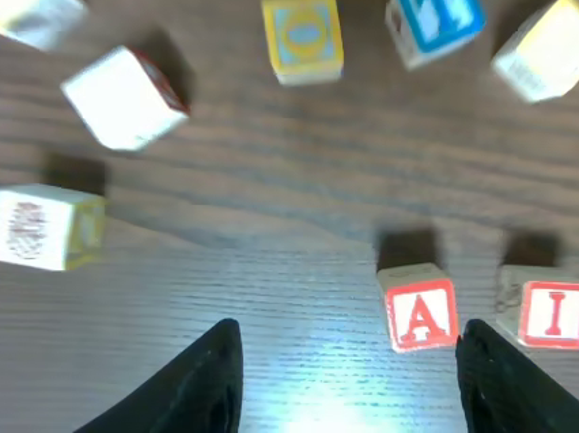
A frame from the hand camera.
Suppose the camera faces due south. Is the cube at (42, 224) on the east or west side of the block at (435, 18)?
east

Suppose someone mistakenly exchanged the positions of the block at (435, 18) and the cube at (42, 224). Would the cube at (42, 224) end up on the left or right of the block at (435, 18) from this camera's view?
right

